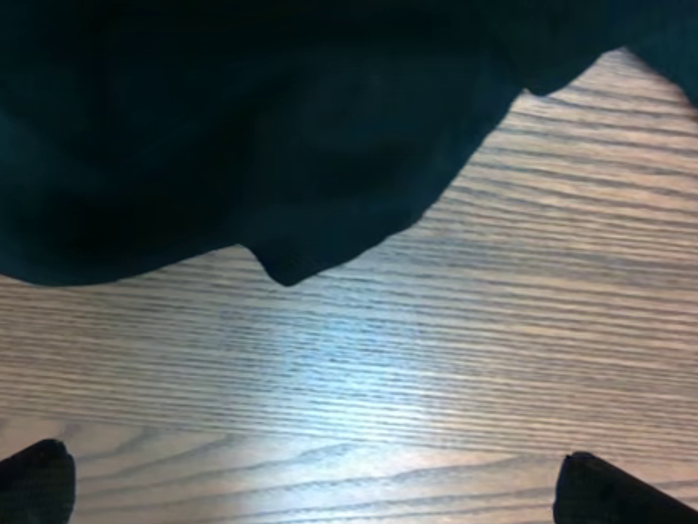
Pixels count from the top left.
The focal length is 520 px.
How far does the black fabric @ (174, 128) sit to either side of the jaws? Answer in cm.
4.2 cm left

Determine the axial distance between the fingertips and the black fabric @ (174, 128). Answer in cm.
8.5 cm

